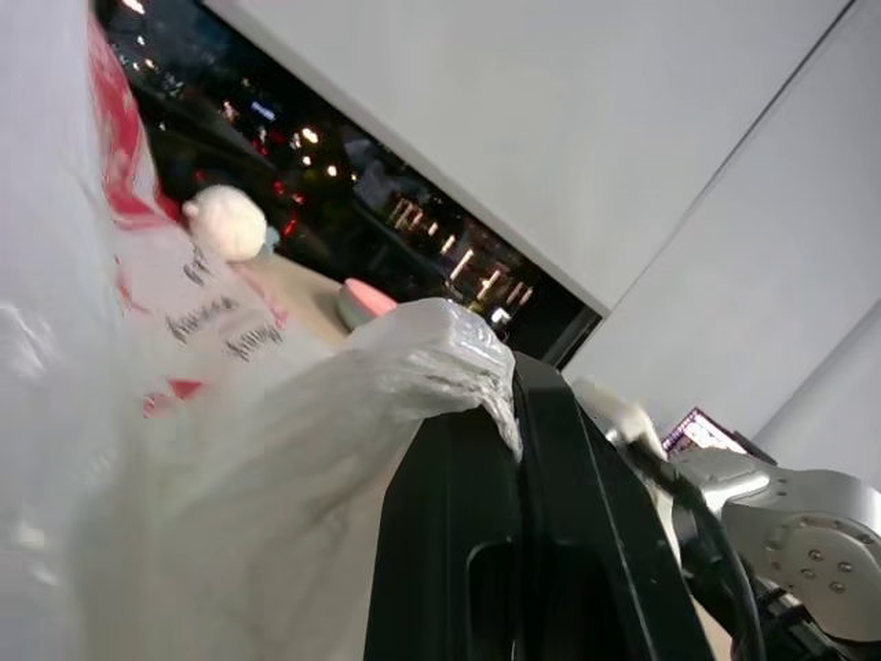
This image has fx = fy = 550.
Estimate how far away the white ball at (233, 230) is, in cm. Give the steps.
Actual size ≈ 8.8 cm
Opposite edges: (197, 194), (256, 253)
Size in the image = √((256 − 197)² + (253 − 194)²) = 83 px
Distance from the camera = focal length × actual size ÷ size in the image = 550 × 8.8 ÷ 83 = 58.3 cm
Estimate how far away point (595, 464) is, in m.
0.065
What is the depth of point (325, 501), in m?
0.094
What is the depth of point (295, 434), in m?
0.094
